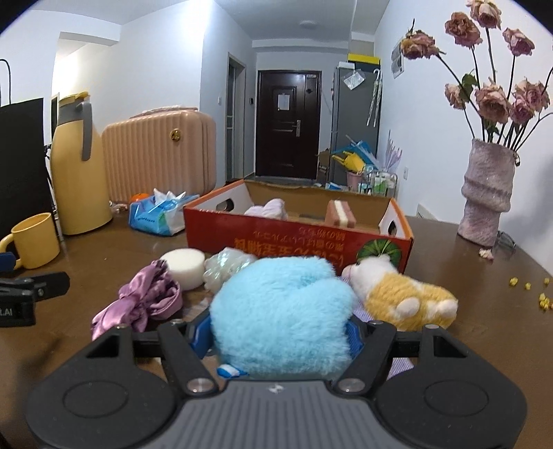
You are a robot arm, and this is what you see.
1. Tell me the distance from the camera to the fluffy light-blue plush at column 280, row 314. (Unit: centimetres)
10.9
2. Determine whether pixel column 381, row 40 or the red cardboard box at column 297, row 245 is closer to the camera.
red cardboard box at column 297, row 245
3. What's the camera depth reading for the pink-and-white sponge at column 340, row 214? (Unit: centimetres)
35.5
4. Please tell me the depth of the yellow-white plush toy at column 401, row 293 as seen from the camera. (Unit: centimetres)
21.0
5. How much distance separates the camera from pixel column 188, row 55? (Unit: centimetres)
213.5
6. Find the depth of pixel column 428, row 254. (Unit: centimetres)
41.4
